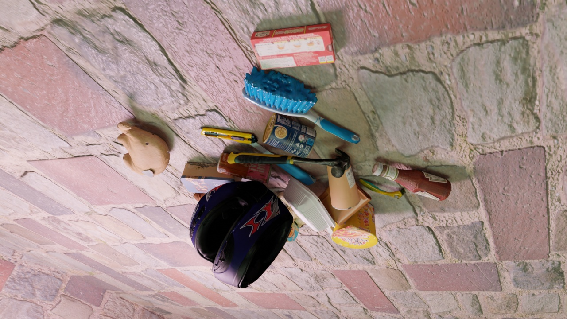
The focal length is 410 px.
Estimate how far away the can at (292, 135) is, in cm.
96.4
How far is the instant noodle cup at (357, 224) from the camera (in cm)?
124.1
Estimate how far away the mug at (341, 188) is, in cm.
106.3
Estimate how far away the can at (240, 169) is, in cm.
113.3
